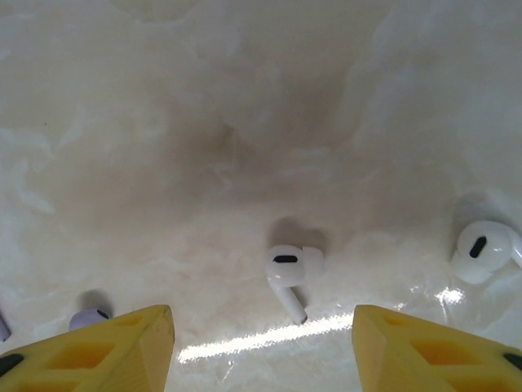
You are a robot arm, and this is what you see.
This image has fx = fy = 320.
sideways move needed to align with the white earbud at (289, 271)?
Right by 0.4 inches
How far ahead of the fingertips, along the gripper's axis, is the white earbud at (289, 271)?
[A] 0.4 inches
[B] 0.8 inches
[B] 0.8 inches
